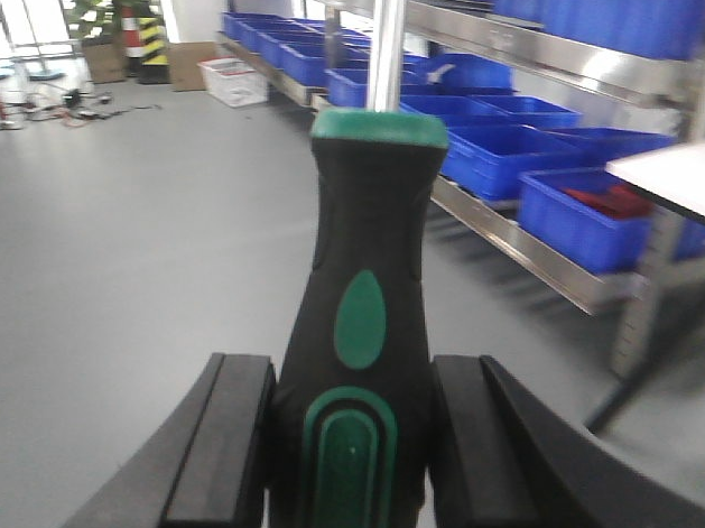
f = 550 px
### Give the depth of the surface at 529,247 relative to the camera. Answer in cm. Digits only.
160.2

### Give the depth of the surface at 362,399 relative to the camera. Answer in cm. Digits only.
9.7

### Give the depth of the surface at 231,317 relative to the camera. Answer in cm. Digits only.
188.6

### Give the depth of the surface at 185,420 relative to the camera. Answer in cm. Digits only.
9.0

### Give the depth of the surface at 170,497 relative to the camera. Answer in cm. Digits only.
7.3

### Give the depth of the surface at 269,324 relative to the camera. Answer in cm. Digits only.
185.1

